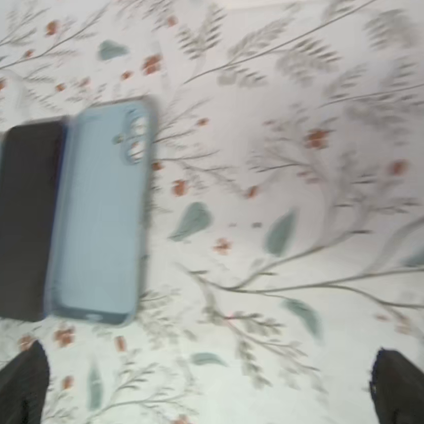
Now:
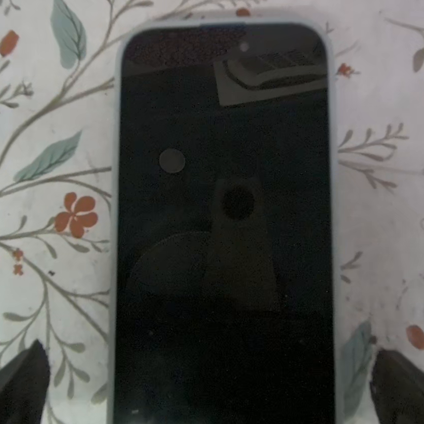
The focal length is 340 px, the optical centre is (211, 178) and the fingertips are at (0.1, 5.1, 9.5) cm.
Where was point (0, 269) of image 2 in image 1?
[389, 327]
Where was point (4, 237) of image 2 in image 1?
[392, 303]
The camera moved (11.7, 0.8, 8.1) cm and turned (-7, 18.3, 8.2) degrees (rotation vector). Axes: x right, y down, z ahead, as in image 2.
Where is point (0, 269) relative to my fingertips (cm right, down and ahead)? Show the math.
Match in image 1: (389, 327)
Lens distortion: small
Corrected for the turn = (389, 327) rotated by (7, -18.3, -8.2) degrees = (276, 251)
Shift in x = 276 - 0 = 276 px
Pixels from centre = 276 - 211 = 65 px
Depth = (focal length * move right - pixels from centre * move ahead) / shift = (340 * 11.7 - 65 * 8.1) / 276 = (3978 - 526.5) / 276 = 3451.5 / 276 = 12.5 cm
Right of the camera ~ -7.8 cm
Down from the camera ~ 3.1 cm
Offset = (right, down, depth) - fingertips = (-7.8, 3.1, 12.5) - (0.1, 5.1, 9.5) = (-7.9, -2.0, 3.0) cm
Between the fingers? no
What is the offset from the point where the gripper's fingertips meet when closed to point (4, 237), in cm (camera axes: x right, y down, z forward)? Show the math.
Match in image 1: (392, 303)
Lens distortion: small
Corrected for the turn = (392, 303) rotated by (7, -18.3, -8.2) degrees = (277, 231)
Shift in x = 277 - 4 = 273 px
Pixels from centre = 277 - 211 = 66 px
Depth = (focal length * move right - pixels from centre * move ahead) / shift = (340 * 11.7 - 66 * 8.1) / 273 = (3978 - 534.6) / 273 = 3443.4 / 273 = 12.6 cm
Right of the camera ~ -7.7 cm
Down from the camera ~ 2.0 cm
Offset = (right, down, depth) - fingertips = (-7.7, 2.0, 12.6) - (0.1, 5.1, 9.5) = (-7.8, -3.1, 3.1) cm
Between the fingers? no
